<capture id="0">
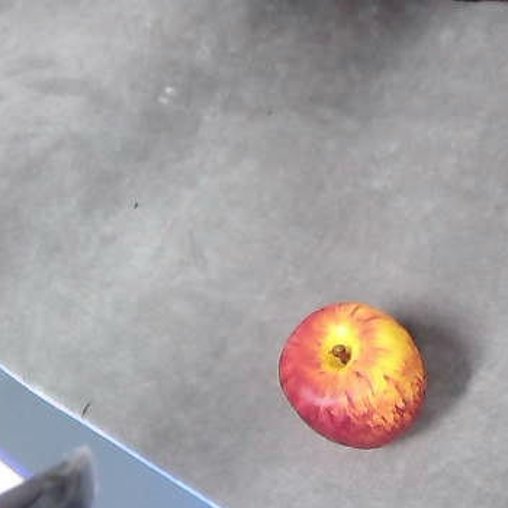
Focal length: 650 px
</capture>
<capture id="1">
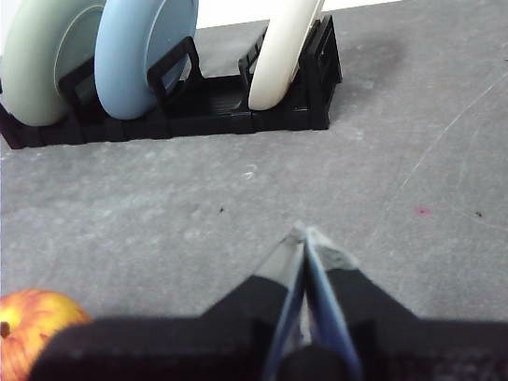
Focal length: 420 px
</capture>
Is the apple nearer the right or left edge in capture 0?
Right.
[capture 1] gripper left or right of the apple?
Right.
